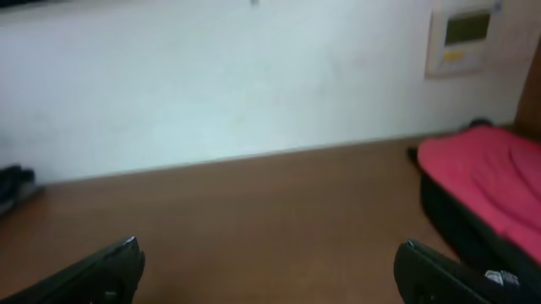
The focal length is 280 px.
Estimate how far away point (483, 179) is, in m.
0.430
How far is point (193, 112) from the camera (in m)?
0.629
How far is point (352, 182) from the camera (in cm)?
51.5
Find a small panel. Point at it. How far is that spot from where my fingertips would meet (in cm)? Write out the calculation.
Where the fingertips would meet: at (267, 251), depth: about 9.5 cm
Small panel: at (461, 38), depth: about 54.9 cm
Forward = object depth - fingertip depth = 54.9 - 9.5 = 45.4 cm
Right of the fingertips: about 39.1 cm
Down from the fingertips: about -26.3 cm
Straight-line distance = sqrt(forward^2 + right^2 + down^2) = sqrt(45.4^2 + 39.1^2 + (-26.3)^2) = 65.4 cm
